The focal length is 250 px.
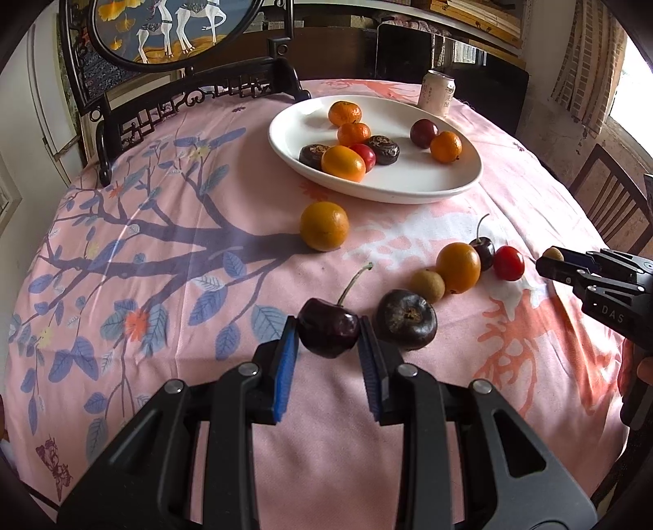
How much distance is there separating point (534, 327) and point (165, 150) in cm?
49.1

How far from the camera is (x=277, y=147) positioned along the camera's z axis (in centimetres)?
22.0

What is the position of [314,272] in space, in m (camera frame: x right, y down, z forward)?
(-0.009, 0.010, 0.181)

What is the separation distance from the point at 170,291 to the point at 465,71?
8.070 ft

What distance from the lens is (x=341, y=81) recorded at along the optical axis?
1.633 feet

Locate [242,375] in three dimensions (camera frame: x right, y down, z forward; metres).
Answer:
(-0.027, 0.037, 0.071)

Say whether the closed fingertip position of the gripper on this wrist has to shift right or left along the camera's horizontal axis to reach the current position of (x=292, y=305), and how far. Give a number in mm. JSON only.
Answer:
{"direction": "left", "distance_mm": 23}

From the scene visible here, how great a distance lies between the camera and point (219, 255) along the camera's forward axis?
7.29 inches

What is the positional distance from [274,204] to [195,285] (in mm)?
99

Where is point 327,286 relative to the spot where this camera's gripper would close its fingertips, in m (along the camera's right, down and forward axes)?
(0.001, -0.015, 0.044)

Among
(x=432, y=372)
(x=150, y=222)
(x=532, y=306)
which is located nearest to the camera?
(x=432, y=372)

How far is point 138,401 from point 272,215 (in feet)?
0.600

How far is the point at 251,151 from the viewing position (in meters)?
0.267

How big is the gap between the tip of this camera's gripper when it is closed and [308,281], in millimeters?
51

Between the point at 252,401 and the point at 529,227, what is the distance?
12.43 inches

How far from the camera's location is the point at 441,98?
361mm

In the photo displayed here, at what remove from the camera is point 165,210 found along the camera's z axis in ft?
0.711

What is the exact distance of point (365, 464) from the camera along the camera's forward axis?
0.342 feet

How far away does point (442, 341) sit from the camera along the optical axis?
0.498ft

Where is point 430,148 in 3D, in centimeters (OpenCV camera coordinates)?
(12.7, -13.5, 26.6)

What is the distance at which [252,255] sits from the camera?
187 mm

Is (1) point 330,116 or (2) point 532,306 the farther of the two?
(1) point 330,116

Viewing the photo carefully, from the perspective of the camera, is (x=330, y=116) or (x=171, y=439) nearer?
(x=171, y=439)

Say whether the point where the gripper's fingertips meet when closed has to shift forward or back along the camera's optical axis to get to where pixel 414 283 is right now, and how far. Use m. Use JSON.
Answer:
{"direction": "forward", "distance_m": 0.032}

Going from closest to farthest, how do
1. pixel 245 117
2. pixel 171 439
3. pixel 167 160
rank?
pixel 171 439, pixel 167 160, pixel 245 117

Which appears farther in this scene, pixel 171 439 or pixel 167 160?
pixel 167 160

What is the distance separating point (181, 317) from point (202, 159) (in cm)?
20.7
